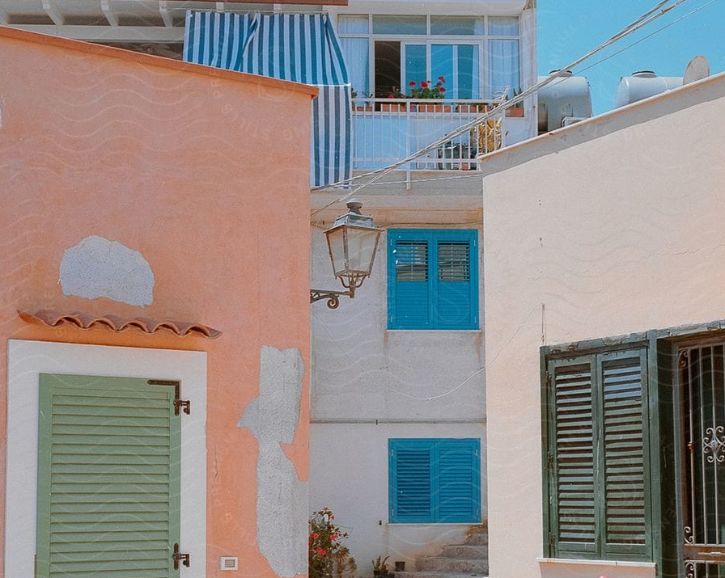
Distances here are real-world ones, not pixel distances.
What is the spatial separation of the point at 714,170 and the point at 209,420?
12.7 ft

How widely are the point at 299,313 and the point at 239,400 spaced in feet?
2.85

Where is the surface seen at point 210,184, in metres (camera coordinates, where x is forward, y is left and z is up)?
(8.77, 1.10, 0.75)

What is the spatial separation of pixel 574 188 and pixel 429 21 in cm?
1036

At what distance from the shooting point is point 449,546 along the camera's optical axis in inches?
665

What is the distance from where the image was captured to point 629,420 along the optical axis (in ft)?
28.0

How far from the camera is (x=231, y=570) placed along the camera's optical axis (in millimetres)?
8363

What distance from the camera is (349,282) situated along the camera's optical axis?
1027 cm

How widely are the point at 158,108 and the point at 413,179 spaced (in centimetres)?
929

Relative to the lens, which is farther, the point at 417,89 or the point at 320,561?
the point at 417,89

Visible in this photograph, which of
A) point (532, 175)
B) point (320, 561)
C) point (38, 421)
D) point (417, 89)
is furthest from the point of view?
point (417, 89)

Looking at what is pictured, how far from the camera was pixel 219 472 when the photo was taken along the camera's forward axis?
844cm

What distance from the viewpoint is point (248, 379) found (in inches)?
343

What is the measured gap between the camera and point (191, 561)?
26.9ft

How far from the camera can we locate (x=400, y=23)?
62.8 feet

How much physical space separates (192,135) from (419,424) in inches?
366

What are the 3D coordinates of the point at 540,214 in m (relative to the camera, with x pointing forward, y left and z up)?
(9.61, -1.42, 0.59)

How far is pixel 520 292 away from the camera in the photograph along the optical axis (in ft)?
31.9

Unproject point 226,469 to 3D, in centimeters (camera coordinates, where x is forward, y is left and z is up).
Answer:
(847, 98, -129)

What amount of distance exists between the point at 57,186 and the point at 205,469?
7.19 feet

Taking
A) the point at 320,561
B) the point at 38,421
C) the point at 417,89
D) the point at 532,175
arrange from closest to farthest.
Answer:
the point at 38,421
the point at 532,175
the point at 320,561
the point at 417,89

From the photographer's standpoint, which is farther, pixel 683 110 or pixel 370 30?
pixel 370 30

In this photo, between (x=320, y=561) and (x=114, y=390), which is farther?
(x=320, y=561)
